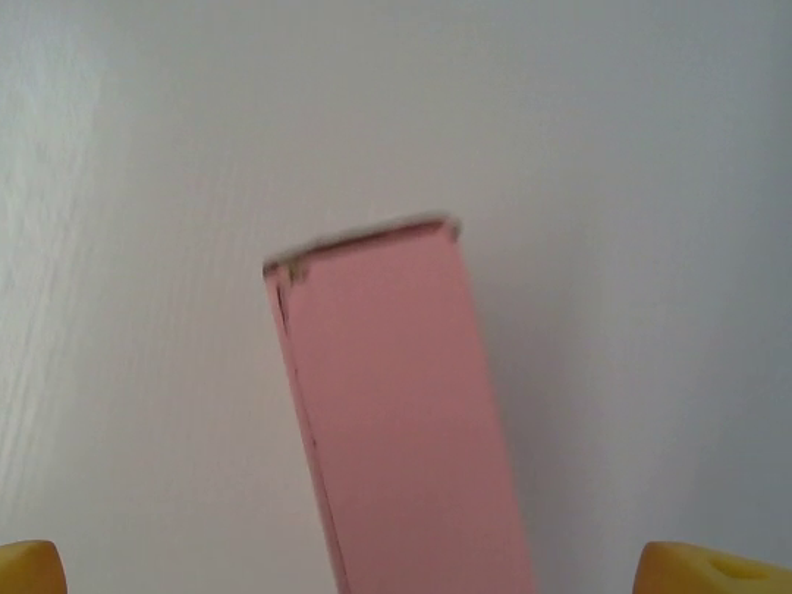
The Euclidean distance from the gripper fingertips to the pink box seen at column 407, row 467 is 28 mm.
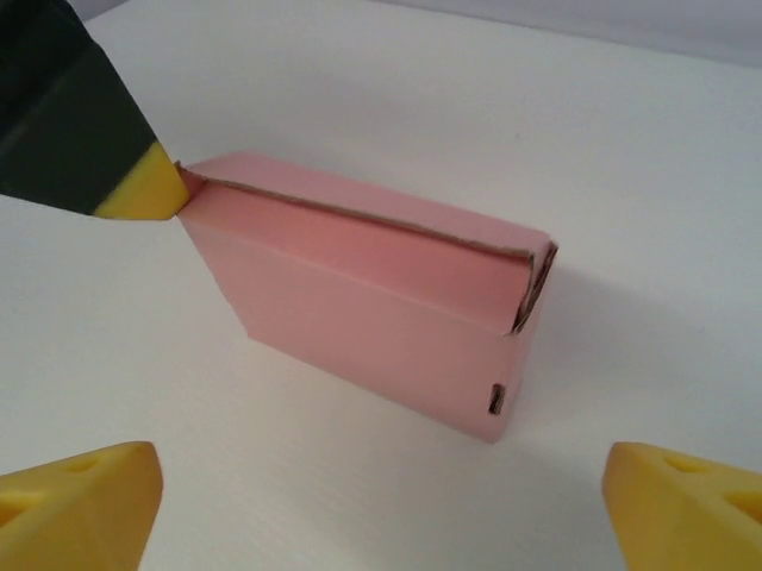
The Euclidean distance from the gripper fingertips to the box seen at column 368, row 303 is 82 mm.
